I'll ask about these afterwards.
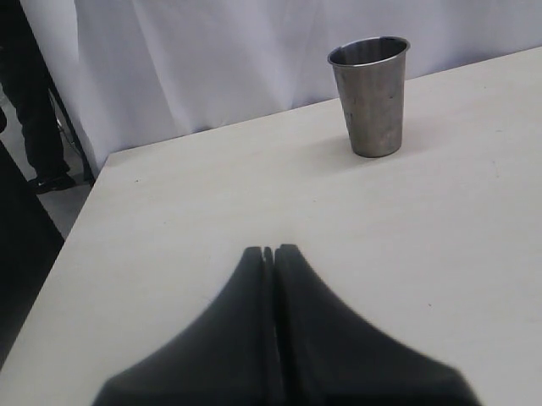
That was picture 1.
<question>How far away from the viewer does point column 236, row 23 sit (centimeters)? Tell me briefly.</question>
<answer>About 60.4 centimeters from the camera.</answer>
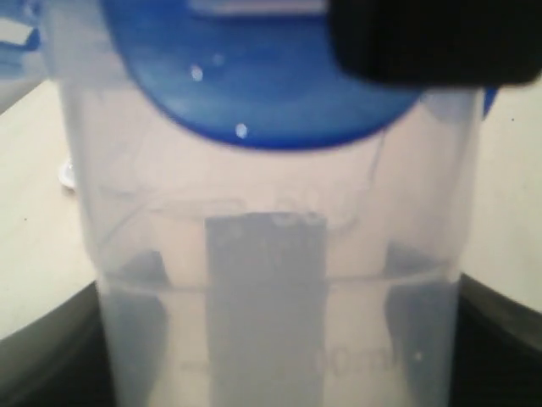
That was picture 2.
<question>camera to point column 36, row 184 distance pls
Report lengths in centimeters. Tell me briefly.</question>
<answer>I'd estimate 37.2 centimeters.</answer>
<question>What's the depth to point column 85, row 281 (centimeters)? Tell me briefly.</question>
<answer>About 26.7 centimeters.</answer>
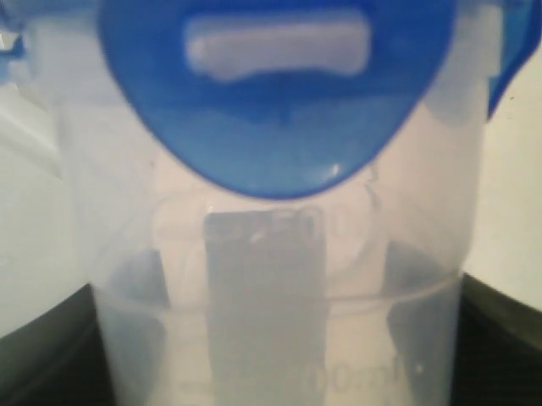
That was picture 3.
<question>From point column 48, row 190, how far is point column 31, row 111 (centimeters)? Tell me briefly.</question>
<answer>Straight line: 15.1 centimeters.</answer>
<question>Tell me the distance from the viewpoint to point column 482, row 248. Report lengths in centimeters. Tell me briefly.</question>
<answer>Roughly 21.0 centimeters.</answer>
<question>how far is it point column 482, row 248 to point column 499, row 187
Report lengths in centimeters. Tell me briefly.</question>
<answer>I get 3.5 centimeters.</answer>
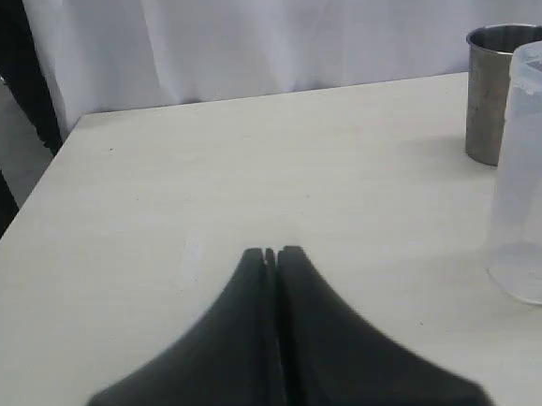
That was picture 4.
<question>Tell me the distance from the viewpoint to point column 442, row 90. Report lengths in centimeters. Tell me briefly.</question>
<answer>About 63.3 centimeters.</answer>
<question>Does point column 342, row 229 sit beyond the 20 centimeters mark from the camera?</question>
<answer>Yes.</answer>
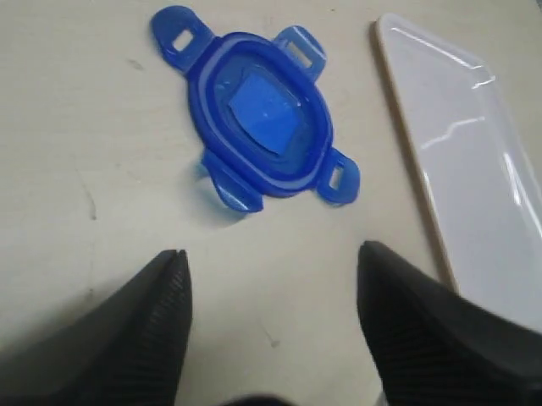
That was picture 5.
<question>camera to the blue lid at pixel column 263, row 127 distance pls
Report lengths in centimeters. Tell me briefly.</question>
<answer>The depth is 20.8 centimeters.</answer>
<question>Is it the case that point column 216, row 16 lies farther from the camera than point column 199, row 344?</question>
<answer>Yes.</answer>
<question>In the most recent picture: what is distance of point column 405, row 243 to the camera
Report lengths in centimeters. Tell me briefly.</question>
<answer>24.9 centimeters, roughly.</answer>
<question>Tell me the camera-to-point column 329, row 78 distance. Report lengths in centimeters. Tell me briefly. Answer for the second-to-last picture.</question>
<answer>Its depth is about 68.1 centimeters.</answer>
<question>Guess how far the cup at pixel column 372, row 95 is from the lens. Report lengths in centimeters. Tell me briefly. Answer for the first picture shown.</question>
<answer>Roughly 45.8 centimeters.</answer>
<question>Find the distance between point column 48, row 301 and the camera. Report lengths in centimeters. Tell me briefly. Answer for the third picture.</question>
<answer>Looks like 55.9 centimeters.</answer>
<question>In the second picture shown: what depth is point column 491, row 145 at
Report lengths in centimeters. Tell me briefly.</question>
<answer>30.1 centimeters.</answer>
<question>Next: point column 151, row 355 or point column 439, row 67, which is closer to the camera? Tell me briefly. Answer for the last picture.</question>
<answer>Going with point column 151, row 355.</answer>
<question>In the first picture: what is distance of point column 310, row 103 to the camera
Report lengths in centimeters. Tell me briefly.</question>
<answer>I'd estimate 69.3 centimeters.</answer>
